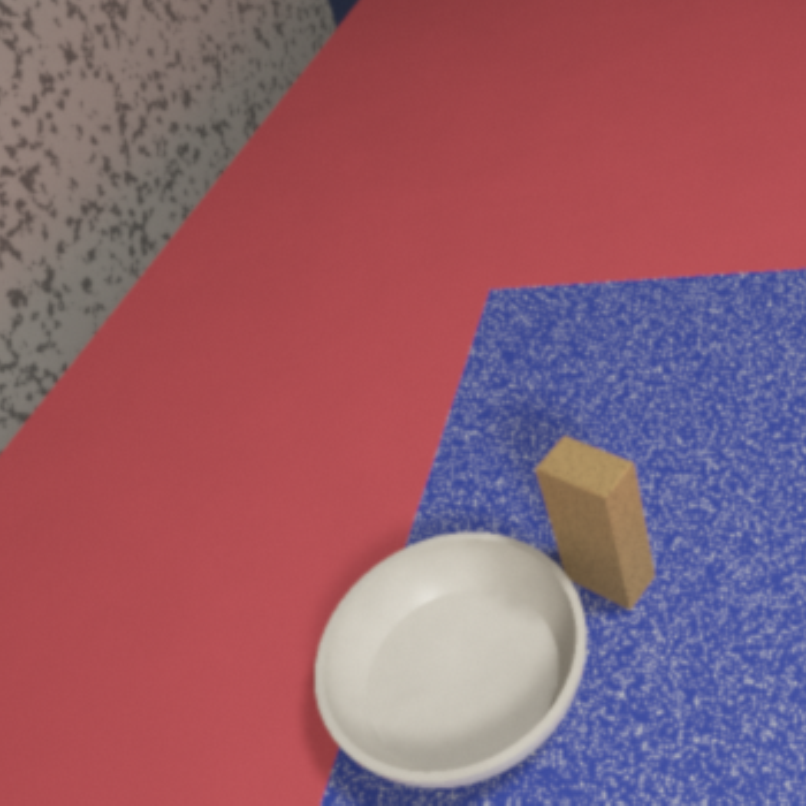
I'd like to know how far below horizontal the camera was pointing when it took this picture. 39 deg
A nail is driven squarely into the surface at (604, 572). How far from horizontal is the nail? 0 deg
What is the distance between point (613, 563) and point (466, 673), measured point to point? 83 mm
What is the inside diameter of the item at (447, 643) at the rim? 112 mm
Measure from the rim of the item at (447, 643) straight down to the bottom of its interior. 24 mm
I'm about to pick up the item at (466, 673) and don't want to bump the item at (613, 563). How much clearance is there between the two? 7 mm
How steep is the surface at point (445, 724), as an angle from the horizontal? 0 deg
